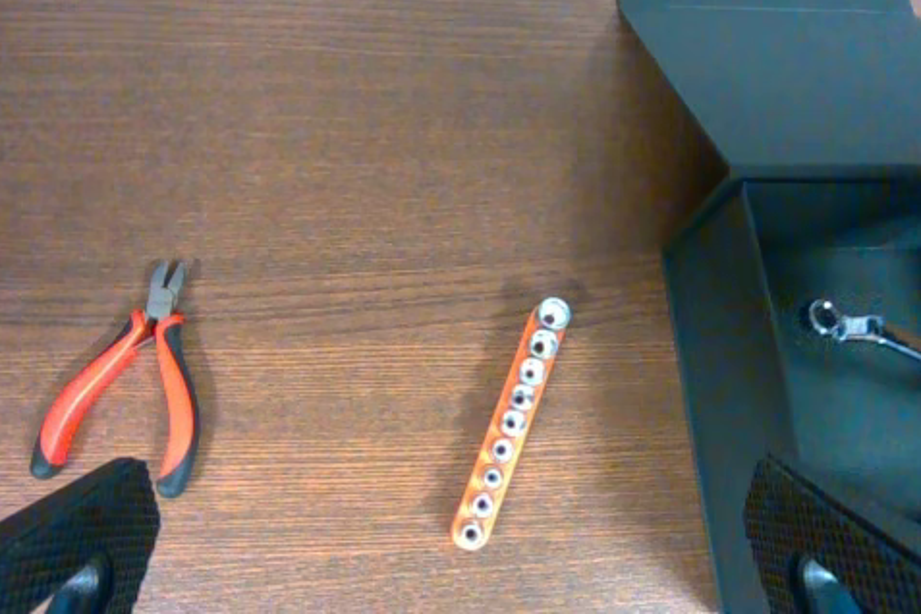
Compared with the jaws, is the red-handled pliers located at (155, 323) on the left or the right?
Answer:
The red-handled pliers located at (155, 323)? left.
fingertips to the red-handled pliers located at (155, 323), forward component along the gripper's pointing direction only?
Answer:
184 mm along the approach axis.
